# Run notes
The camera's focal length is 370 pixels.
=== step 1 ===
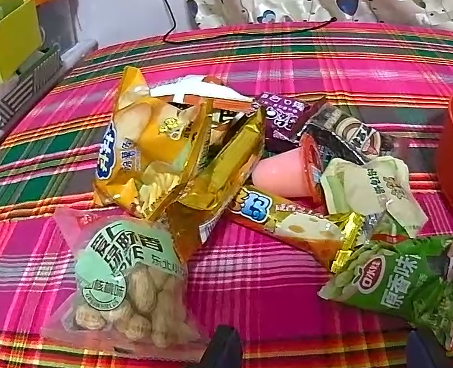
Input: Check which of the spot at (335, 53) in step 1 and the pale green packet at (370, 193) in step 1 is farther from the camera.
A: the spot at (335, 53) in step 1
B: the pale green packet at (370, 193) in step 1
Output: A
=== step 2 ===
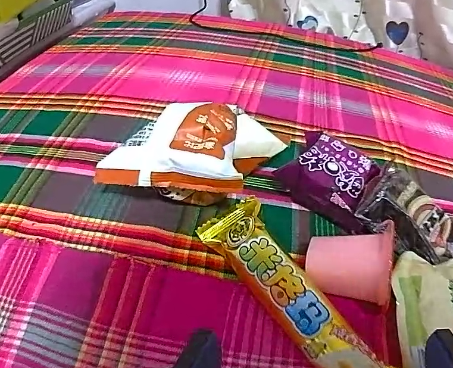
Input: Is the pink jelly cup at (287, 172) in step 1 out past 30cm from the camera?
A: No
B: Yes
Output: A
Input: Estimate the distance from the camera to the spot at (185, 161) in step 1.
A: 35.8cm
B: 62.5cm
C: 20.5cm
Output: C
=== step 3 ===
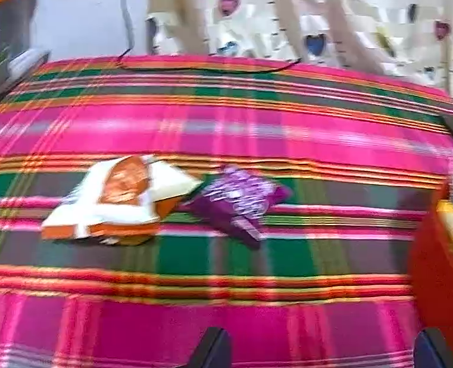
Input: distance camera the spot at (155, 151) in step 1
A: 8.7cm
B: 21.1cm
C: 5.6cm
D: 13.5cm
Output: B
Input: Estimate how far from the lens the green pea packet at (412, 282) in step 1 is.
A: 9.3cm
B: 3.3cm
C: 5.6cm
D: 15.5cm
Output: D
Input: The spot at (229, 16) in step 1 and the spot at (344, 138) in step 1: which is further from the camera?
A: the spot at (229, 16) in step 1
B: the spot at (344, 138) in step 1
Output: A
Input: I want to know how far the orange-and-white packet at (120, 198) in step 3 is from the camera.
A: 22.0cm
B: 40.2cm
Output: A
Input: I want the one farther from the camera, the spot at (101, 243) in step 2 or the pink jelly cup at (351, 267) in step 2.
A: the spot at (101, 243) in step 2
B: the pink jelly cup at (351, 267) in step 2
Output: A
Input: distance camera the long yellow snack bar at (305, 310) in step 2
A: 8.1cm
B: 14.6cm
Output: B
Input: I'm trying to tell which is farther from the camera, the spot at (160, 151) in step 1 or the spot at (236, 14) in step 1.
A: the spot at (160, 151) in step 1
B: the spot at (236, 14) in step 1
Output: B
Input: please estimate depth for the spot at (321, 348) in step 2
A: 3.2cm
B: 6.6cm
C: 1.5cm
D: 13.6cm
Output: D
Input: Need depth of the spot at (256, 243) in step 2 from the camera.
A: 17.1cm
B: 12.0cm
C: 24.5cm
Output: A
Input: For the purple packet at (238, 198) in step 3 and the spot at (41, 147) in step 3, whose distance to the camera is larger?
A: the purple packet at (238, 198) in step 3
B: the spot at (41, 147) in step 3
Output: B
